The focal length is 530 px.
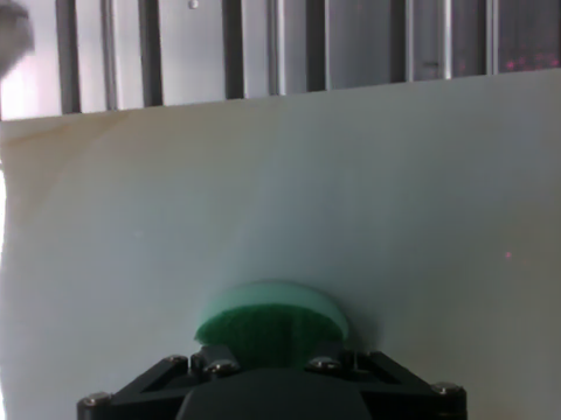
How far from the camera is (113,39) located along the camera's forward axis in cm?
25.4

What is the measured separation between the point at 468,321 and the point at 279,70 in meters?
0.156

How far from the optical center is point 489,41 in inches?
9.97

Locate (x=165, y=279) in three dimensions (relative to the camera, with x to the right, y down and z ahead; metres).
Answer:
(-0.058, 0.035, 0.265)

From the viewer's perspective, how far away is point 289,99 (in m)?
0.256

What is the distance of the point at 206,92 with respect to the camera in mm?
256

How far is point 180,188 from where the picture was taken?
0.261m

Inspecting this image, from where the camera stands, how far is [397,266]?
0.864 ft

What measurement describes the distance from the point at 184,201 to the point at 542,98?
0.181 meters

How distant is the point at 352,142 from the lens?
0.258 metres

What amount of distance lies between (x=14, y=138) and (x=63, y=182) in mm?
32

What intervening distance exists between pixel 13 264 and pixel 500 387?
0.827ft

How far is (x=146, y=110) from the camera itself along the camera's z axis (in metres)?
0.257

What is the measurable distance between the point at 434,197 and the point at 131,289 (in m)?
0.157

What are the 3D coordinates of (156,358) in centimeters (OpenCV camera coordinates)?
(-6.3, 7.5, 26.9)

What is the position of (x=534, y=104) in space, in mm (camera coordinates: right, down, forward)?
(123, -51, 256)

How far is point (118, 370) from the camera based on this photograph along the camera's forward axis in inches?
10.61

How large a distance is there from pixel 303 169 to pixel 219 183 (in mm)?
42
